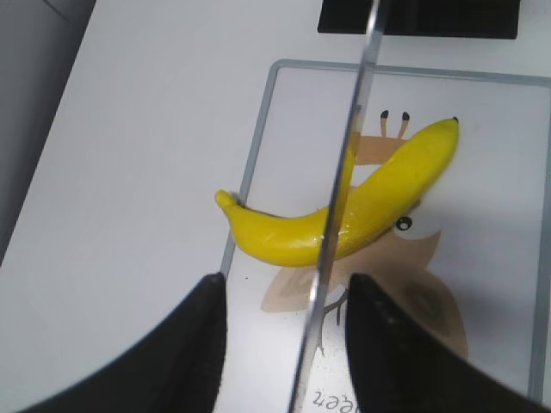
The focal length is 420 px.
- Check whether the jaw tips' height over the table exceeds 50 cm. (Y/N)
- N
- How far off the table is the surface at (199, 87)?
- ~0.0 cm
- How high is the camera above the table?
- ~31.5 cm
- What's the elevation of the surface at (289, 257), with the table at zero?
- ~3.2 cm
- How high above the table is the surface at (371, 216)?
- ~3.7 cm
